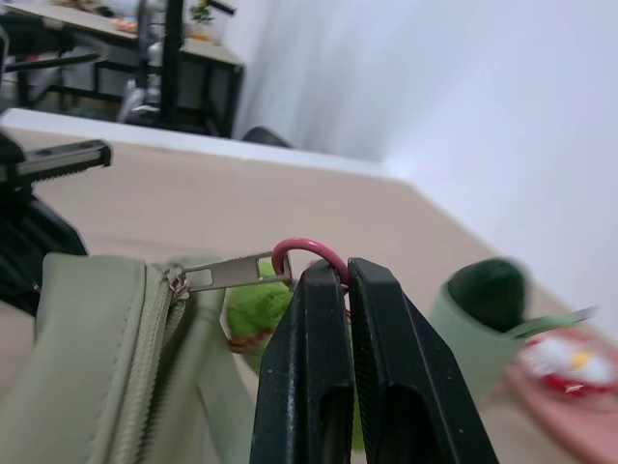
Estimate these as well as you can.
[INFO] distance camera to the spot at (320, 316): 7.1 cm
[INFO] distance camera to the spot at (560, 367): 35.5 cm
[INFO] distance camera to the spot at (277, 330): 7.2 cm
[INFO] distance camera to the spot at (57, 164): 18.9 cm
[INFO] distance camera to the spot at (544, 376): 35.2 cm
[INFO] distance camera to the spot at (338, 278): 8.8 cm
